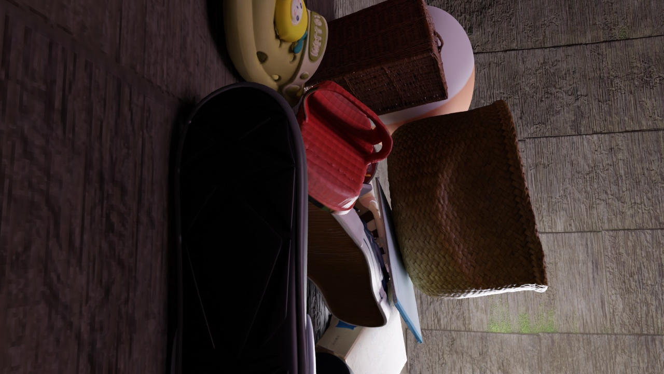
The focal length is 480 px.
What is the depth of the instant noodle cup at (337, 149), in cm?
62.9
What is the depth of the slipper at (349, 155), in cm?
47.9
